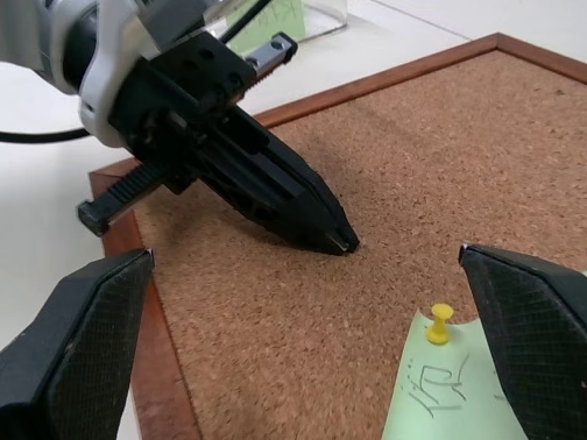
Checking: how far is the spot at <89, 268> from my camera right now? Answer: About 81 mm
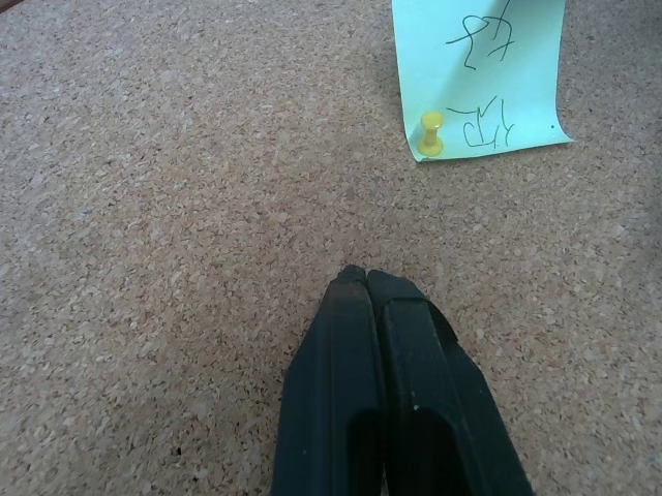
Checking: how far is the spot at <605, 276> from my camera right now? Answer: About 108 mm
